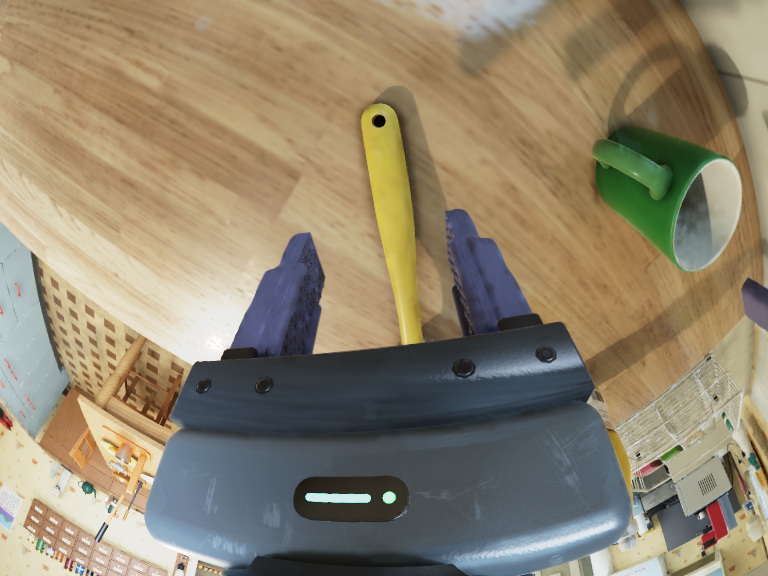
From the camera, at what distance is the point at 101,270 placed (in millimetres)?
261

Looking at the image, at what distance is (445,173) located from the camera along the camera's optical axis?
0.210m

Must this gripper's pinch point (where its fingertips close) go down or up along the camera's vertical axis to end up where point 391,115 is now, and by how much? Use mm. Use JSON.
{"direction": "up", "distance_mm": 86}

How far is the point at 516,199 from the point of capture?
0.218 metres

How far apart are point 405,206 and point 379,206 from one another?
1.7 centimetres

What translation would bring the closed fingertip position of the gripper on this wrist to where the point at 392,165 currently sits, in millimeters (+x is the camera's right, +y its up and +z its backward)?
(7, 57, -39)

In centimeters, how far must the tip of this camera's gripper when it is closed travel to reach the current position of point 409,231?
6.6

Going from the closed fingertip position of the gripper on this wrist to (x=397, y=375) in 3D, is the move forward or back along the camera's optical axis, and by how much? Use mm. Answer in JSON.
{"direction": "back", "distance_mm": 90}

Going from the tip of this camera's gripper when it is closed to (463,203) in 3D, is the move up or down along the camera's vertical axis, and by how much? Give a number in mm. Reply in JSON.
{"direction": "up", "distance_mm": 41}

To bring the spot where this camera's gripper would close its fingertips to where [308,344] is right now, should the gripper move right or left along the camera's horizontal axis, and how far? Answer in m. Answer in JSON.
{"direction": "left", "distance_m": 0.028}

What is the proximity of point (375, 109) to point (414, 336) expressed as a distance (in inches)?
6.58

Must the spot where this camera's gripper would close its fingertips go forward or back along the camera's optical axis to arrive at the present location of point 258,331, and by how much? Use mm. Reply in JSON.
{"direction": "back", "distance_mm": 58}

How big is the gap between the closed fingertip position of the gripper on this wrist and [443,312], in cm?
14.7

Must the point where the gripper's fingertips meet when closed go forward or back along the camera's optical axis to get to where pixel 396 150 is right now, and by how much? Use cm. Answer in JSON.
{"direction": "forward", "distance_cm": 3.5}

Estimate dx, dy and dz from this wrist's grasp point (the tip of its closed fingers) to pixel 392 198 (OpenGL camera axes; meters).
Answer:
(0.007, 0.038, -0.050)

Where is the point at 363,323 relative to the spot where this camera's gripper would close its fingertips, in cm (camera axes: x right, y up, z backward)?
(-1.7, -5.3, -13.9)

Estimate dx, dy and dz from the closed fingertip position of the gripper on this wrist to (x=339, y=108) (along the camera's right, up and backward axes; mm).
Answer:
(-28, 97, -32)

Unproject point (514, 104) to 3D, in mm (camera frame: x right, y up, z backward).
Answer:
(88, 124, -177)

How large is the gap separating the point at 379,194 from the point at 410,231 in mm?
33

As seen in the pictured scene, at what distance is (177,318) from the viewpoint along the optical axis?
11.67 inches
